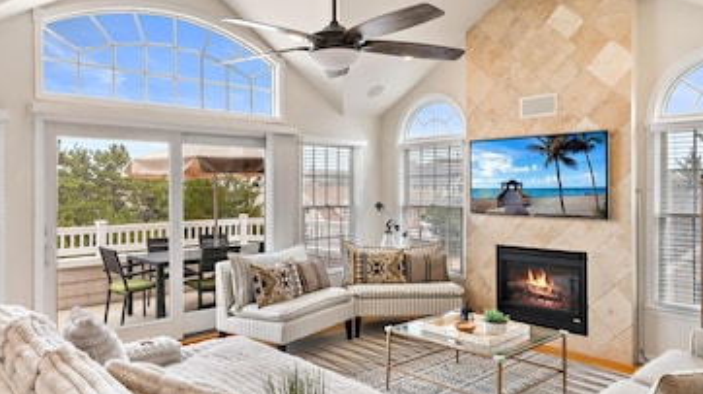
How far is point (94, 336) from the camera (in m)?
2.60
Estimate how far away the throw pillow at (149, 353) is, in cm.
312.9
